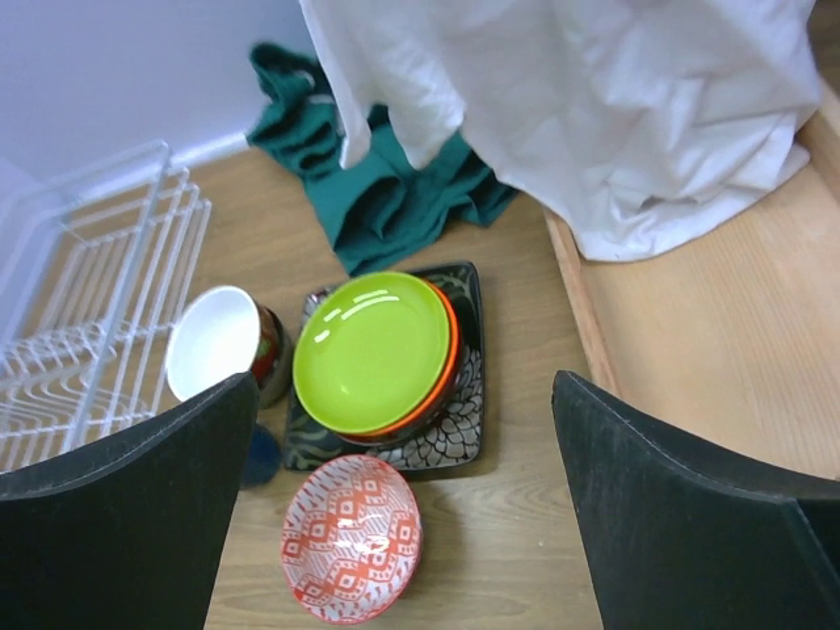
1. how far is the hand from the black square floral plate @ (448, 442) at the finger tips
Use m. Format: JSON
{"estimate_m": 0.291}
2. How far across, left or right, is the red-patterned bowl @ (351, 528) from the jaws (m)? Format: JSON Positive means left.
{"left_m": 0.054}
3. Approach-axis distance from fingertips to the red-patterned bowl, please. Use m. Format: JSON
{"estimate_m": 0.062}
